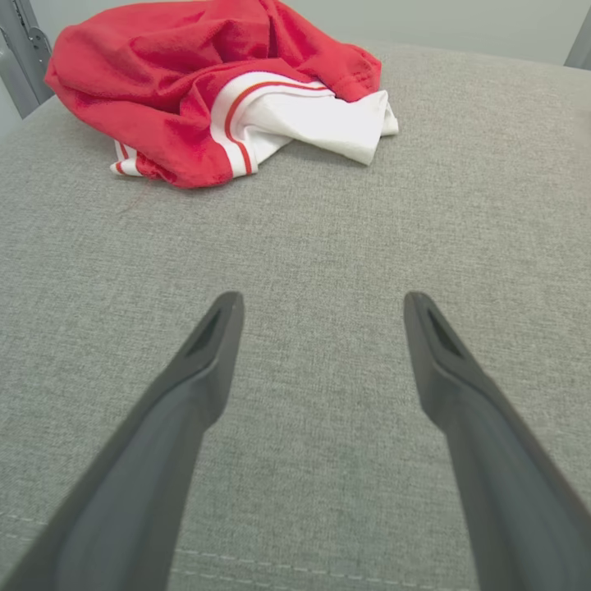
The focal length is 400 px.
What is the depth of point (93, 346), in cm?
17.4
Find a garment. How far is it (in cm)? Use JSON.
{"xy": [210, 79], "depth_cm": 23.7}
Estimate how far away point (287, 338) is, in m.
0.179
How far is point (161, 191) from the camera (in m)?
0.229
